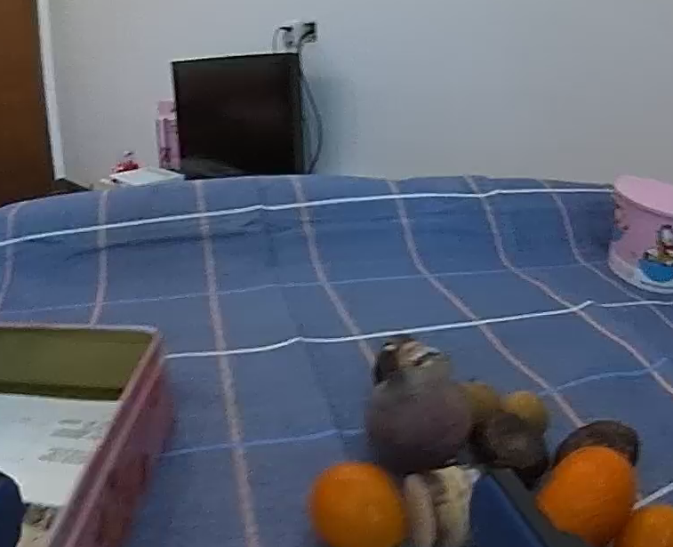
Could you work out the distance between the spot at x=369, y=277 and the spot at x=482, y=44, in m? Number only.
1.1

Find which of the spot at x=170, y=410 and the spot at x=482, y=44 lies farther from the camera.
spot at x=482, y=44

What's the distance between the spot at x=261, y=100 and the spot at x=332, y=59, in m? Number only.
0.3

How far does the spot at x=369, y=277 lie from the point of view of this shot, in m? Number only.
0.4

